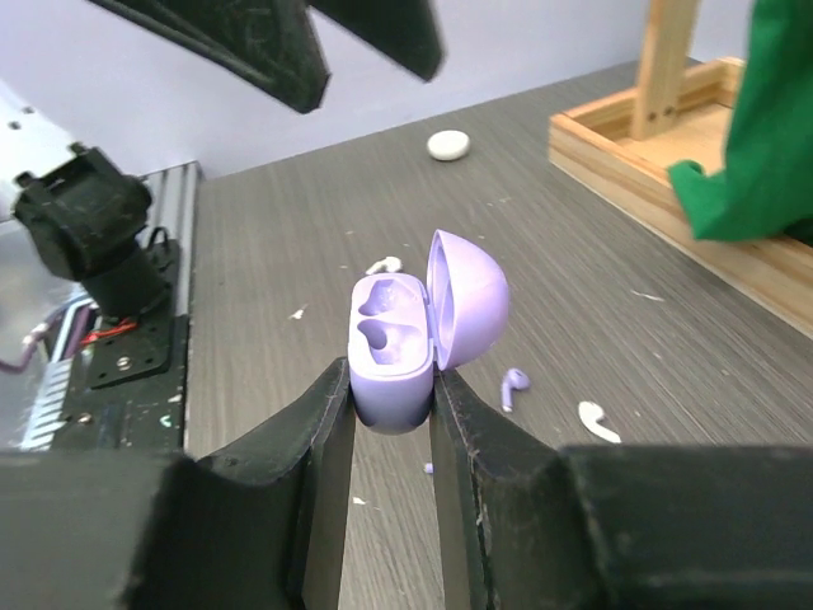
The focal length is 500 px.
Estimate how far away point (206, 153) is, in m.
0.708
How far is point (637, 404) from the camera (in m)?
0.326
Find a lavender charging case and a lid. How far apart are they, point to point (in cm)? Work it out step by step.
Lavender charging case: pixel (391, 347), depth ~ 12.0 cm
Lid: pixel (470, 298), depth ~ 11.1 cm
Gap across the image ~ 2.1 cm
Depth gap = 12.0 - 11.1 = 0.9 cm
Straight-line distance = sqrt(gap across the image**2 + depth gap**2) = sqrt(2.1**2 + 0.9**2) = 2.3 cm
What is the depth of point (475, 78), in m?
0.731
